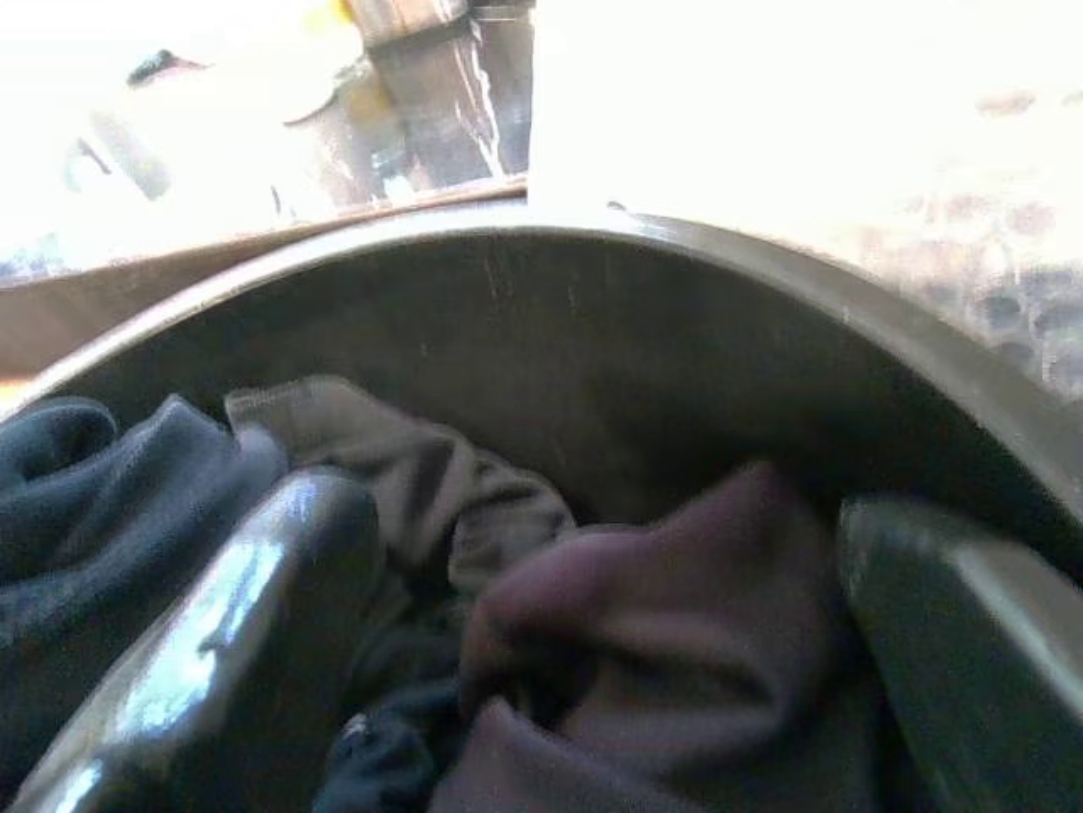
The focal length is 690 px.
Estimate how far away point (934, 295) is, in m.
0.13
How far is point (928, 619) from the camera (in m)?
0.08
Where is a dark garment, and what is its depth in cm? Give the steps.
Location: (674, 664)
Opposite edges: (466, 639), (857, 637)
Size in the image = √((857 - 466)² + (639 - 637)²) = 391 px
True size ≈ 6.4 cm
Depth = focal length × true size / size in the image = 690 × 6.4 / 391 = 11.3 cm
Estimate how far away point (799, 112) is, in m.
0.12
